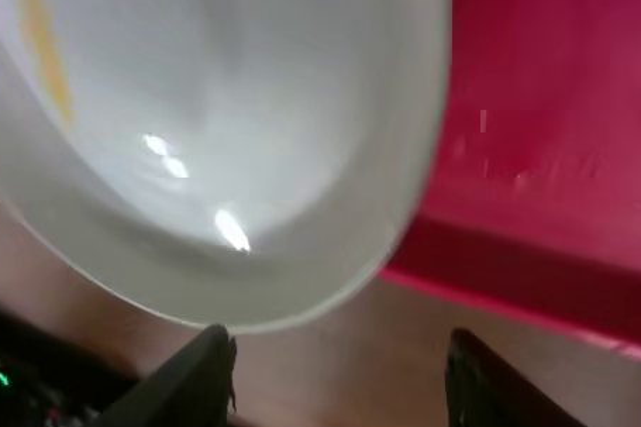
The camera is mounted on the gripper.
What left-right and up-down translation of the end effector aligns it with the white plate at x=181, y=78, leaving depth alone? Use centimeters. 4.8 cm left / 4.2 cm up
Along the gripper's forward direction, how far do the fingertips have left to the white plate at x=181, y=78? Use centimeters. 6.8 cm
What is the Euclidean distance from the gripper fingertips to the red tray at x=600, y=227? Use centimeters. 7.3 cm
